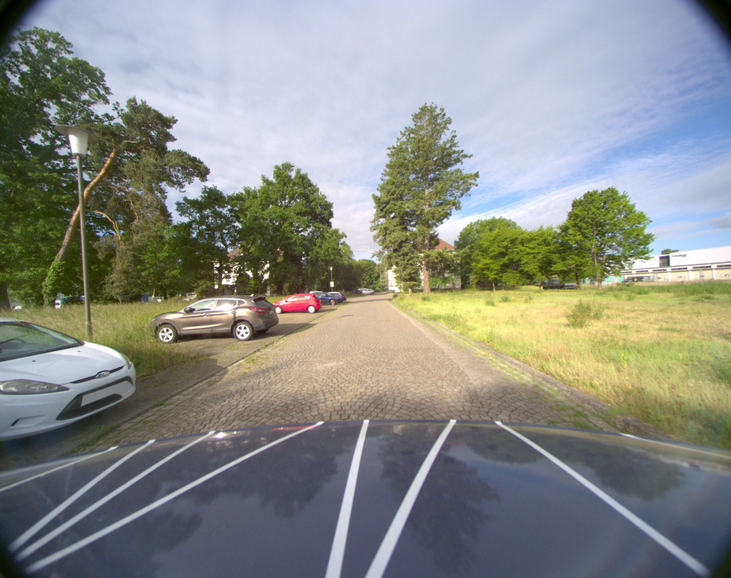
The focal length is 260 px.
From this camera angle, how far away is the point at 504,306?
677 inches

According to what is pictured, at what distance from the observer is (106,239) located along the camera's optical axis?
77.5 ft

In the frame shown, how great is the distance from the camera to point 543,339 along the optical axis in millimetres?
7231

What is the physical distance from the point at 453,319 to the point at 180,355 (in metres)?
9.20

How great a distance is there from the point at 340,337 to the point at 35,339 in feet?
21.7

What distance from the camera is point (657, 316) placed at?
32.1 ft

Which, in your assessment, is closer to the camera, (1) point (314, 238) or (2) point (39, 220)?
(2) point (39, 220)

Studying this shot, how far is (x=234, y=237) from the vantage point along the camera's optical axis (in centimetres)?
4118

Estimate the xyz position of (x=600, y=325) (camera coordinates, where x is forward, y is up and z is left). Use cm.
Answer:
(895, -118, -815)

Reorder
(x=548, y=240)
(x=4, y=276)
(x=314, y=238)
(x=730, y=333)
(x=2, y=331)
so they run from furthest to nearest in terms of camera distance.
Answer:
(x=314, y=238)
(x=548, y=240)
(x=4, y=276)
(x=730, y=333)
(x=2, y=331)

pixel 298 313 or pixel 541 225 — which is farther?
pixel 541 225

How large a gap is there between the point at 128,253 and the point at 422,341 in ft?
92.4

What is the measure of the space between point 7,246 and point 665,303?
44.5m

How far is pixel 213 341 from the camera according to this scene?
382 inches

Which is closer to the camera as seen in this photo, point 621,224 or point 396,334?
point 396,334

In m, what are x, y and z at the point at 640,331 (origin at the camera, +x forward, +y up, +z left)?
(7.60, -1.17, -8.09)

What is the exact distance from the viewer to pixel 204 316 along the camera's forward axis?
879 cm

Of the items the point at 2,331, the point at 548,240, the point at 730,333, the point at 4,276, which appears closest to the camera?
the point at 2,331

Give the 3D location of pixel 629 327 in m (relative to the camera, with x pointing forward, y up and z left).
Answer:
(8.12, -1.12, -8.30)

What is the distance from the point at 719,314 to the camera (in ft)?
33.0

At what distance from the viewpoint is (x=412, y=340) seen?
816cm

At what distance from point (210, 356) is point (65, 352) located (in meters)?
3.77

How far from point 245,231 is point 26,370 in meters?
37.4
